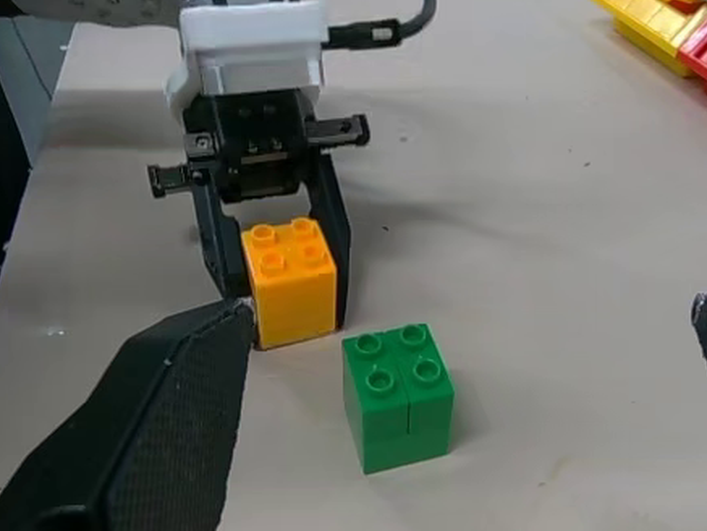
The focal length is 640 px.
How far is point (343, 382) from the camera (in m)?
0.235
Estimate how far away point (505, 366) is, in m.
0.249
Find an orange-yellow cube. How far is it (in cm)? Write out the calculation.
Location: (290, 263)
Opposite edges: (284, 226), (303, 339)
Size in pixels = sqrt((303 - 284)^2 + (339 - 226)^2) = 115 px
True size: about 4.5 cm
Depth = focal length * true size / size in pixels = 640 * 4.5 / 115 = 25.0 cm
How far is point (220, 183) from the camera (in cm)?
26.9
